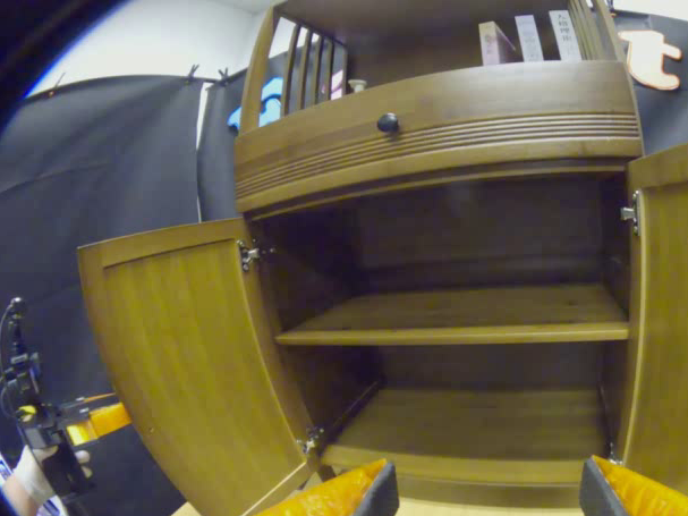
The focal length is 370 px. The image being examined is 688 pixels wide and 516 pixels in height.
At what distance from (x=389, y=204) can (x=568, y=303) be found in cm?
46.2

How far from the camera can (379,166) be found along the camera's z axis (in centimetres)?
43.9

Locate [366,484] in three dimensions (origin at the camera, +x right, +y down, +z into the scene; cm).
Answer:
(0.1, 10.1, 12.0)

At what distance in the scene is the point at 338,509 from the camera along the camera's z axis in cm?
10.1

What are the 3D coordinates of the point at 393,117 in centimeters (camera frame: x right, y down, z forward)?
(4.4, -19.5, 41.1)

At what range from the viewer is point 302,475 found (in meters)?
0.556

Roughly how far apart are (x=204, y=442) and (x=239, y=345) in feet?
0.583

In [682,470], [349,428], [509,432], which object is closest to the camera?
[682,470]

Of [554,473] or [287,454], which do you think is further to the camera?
[287,454]

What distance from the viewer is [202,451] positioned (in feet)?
1.425

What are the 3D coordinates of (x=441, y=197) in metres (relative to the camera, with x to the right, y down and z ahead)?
(0.198, -0.147, 0.739)

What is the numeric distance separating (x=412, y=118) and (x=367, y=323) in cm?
34.3

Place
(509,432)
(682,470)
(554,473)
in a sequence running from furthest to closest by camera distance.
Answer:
1. (509,432)
2. (554,473)
3. (682,470)

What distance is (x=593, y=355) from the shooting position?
595mm

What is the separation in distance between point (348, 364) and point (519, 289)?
16.08 inches

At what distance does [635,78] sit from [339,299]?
1.022 meters

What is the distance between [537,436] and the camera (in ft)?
1.634

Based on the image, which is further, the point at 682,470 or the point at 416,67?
the point at 416,67

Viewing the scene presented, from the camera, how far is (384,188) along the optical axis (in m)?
0.446

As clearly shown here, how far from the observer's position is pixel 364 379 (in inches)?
31.44

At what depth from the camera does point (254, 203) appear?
540 mm

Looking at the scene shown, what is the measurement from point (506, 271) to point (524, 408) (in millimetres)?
334

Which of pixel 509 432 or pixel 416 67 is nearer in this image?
pixel 509 432
